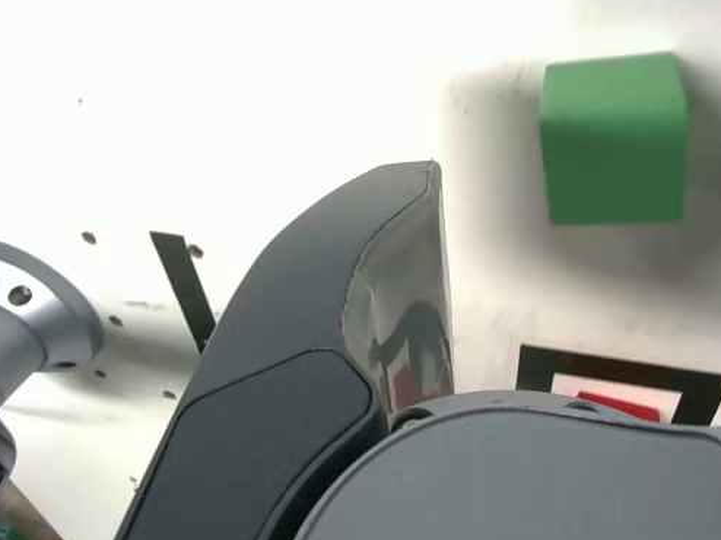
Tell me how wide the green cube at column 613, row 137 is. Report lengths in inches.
roughly 1.6 in
